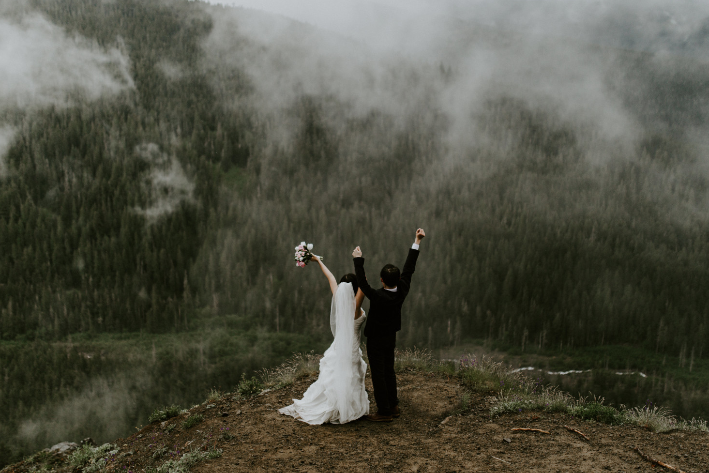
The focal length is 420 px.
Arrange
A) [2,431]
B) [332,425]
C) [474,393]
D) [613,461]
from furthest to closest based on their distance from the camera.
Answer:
[2,431], [474,393], [332,425], [613,461]

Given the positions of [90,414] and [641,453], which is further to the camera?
[90,414]

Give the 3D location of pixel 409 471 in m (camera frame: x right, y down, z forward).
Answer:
(1.07, 4.64, 8.17)

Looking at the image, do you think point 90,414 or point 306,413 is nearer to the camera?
point 306,413

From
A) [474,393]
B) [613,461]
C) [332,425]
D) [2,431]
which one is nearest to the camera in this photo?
[613,461]

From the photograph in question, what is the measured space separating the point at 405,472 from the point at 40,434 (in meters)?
92.5

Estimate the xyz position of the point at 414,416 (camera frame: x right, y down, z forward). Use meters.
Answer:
(1.59, 4.76, 10.92)

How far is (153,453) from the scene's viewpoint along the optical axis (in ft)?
34.8

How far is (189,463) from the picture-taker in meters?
9.04

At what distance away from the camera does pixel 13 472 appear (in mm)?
18288

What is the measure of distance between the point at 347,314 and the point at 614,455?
6.30m

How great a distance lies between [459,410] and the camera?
37.1 feet

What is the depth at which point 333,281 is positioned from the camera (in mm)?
10017

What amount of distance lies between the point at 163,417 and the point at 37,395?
87.4 meters

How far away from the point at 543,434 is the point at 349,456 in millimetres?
4637

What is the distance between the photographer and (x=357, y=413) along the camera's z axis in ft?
34.0

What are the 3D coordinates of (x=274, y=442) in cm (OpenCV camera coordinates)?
(-188, 490, 987)

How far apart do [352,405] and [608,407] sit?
677cm

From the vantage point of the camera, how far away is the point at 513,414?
11.0m

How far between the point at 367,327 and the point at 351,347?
72 centimetres

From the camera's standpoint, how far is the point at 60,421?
78.4 m

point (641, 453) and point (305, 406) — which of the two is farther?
point (305, 406)

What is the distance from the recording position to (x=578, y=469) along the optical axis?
318 inches
